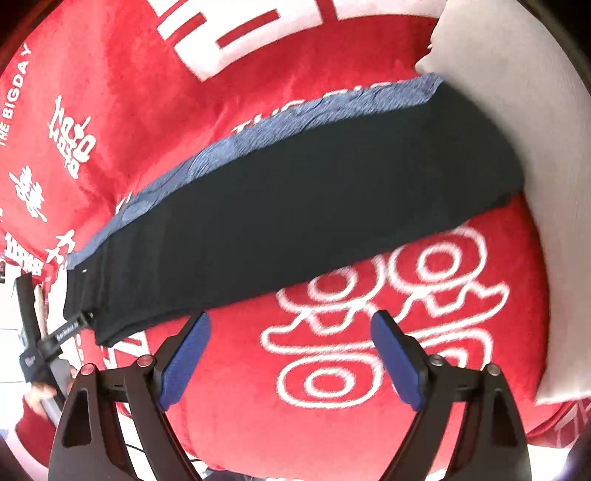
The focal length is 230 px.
Input: Please estimate how far the surface at (141, 109) lies from the surface at (268, 447). Measure in centimeters. Digits only.
Output: 41.8
Input: Along the viewing direction, how far away is the surface at (141, 109)? Measure in centimeters. Digits only.
Output: 21.4
Input: Distance from the surface at (202, 258) to the surface at (191, 138)? Measure in centimeters. Digits only.
Output: 19.6
Input: what depth is the surface at (358, 436) at
Measure in centimeters. Digits only.
Output: 12.8
